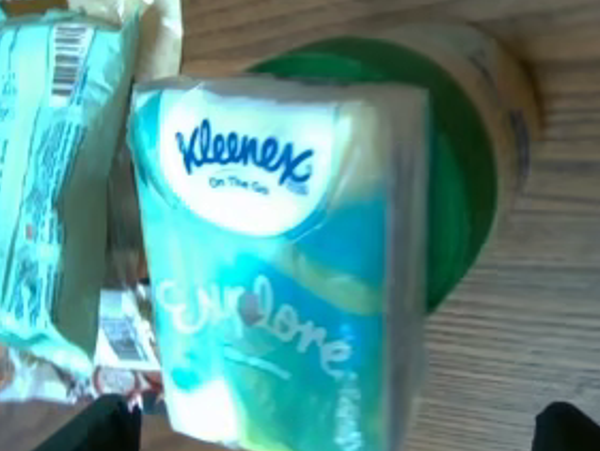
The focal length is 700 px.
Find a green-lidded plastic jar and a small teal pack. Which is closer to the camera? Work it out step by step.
Green-lidded plastic jar: pixel (438, 56), depth ≈ 15.7 cm
Small teal pack: pixel (278, 161), depth ≈ 11.9 cm
Compare the depths: 11.9 < 15.7
Answer: small teal pack
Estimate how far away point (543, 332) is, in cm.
22.7
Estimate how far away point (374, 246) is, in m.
0.119
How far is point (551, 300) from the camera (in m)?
0.223
